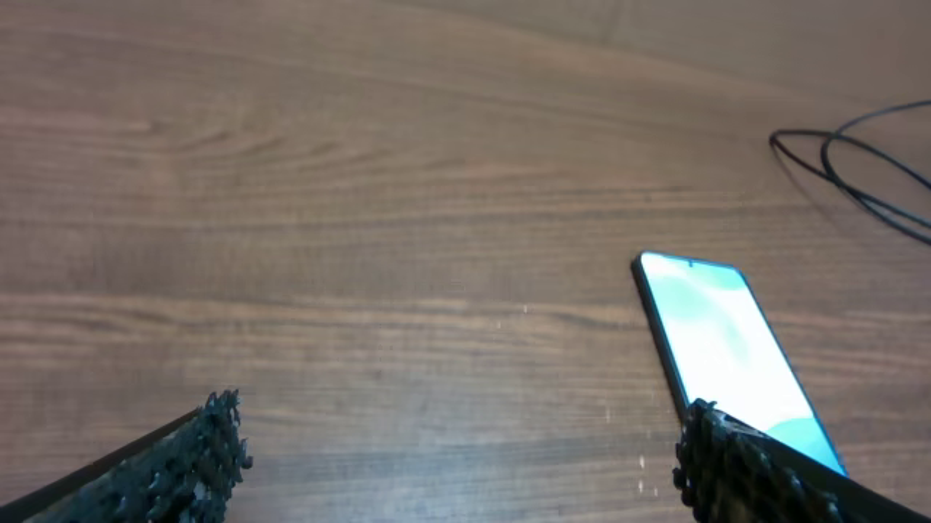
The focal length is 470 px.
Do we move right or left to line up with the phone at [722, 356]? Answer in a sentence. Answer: The phone at [722, 356] lies to the gripper's right.
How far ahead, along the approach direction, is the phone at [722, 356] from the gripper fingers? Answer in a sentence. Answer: The forward distance from the fingertips along the tool axis to the phone at [722, 356] is 0.130 meters.
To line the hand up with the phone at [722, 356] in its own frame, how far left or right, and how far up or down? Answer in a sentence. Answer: To line the gripper up with the phone at [722, 356] in its own frame, it should move 0.135 meters right and 0.081 meters down.
